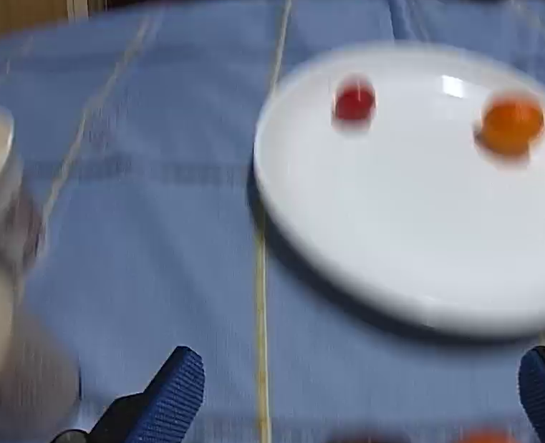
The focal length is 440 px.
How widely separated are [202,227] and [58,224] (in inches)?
4.08

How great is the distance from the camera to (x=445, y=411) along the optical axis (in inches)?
7.45

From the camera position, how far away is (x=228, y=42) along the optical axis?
0.413m

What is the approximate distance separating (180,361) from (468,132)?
28.8cm

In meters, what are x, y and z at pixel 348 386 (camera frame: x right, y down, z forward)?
(0.035, 0.081, 0.202)

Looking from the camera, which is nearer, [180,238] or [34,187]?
[180,238]

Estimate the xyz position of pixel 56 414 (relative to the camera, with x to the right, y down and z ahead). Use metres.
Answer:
(-0.110, 0.090, 0.182)

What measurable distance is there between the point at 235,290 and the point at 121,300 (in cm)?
6.6

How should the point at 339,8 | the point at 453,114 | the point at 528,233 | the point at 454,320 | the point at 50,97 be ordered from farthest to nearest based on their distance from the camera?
the point at 339,8 → the point at 50,97 → the point at 453,114 → the point at 528,233 → the point at 454,320

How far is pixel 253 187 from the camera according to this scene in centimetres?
28.8

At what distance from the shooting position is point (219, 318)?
0.751 feet

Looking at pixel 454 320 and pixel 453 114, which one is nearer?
pixel 454 320

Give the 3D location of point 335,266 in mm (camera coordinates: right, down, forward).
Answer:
(30, 21, 207)

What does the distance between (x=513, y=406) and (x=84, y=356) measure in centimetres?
22.8

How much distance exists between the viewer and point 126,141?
1.058ft

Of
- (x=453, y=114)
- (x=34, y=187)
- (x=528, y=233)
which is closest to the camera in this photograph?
(x=528, y=233)

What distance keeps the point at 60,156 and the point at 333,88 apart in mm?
219

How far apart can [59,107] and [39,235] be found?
16.2cm

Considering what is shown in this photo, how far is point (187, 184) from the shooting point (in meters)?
0.291

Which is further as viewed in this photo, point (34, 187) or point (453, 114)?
point (453, 114)

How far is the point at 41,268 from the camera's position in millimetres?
250

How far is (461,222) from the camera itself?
25.8cm

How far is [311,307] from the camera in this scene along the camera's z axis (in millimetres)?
230
